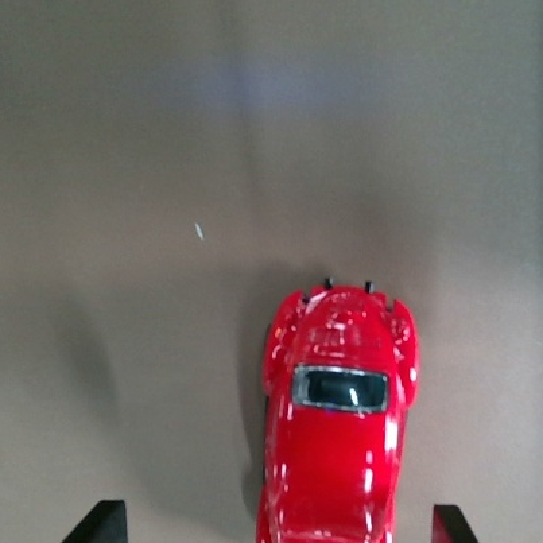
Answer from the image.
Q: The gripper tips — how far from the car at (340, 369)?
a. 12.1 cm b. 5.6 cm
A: b. 5.6 cm
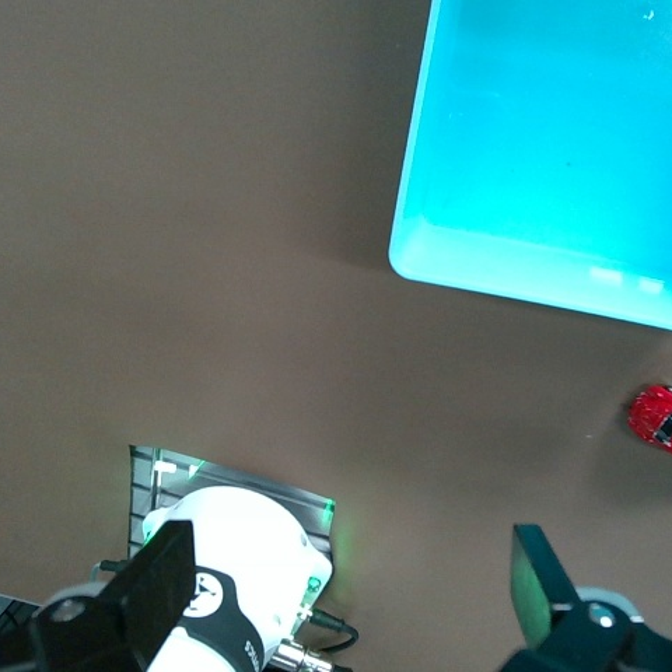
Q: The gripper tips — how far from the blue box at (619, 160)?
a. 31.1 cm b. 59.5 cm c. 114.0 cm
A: a. 31.1 cm
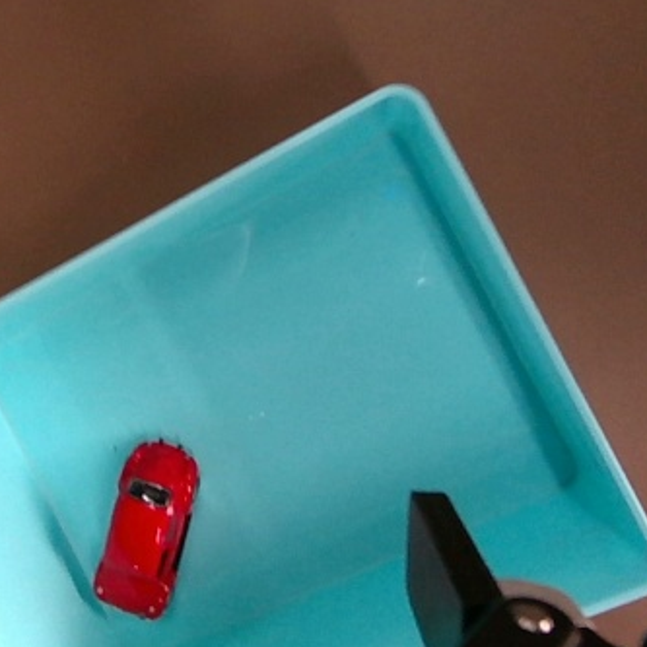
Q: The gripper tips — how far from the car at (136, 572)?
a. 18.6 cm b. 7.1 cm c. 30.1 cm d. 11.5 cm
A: c. 30.1 cm
